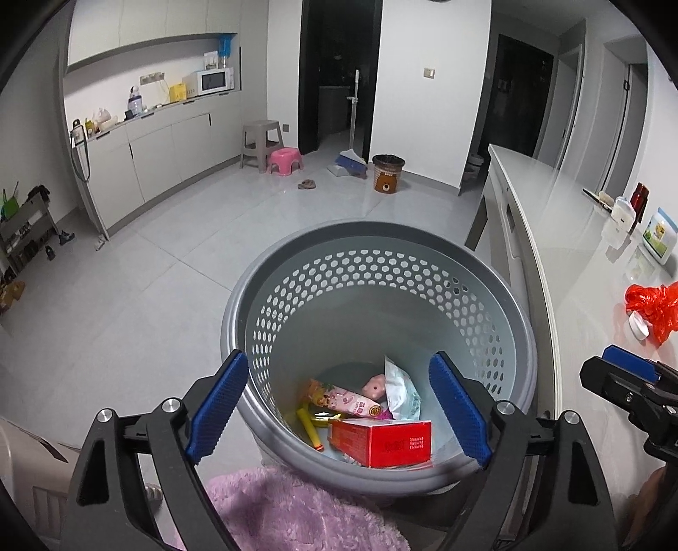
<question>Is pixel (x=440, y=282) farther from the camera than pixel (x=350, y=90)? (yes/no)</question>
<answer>No.</answer>
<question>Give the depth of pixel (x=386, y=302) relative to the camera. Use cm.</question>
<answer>33.9 cm.</answer>
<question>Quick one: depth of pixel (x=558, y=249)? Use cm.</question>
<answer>25.3 cm.</answer>
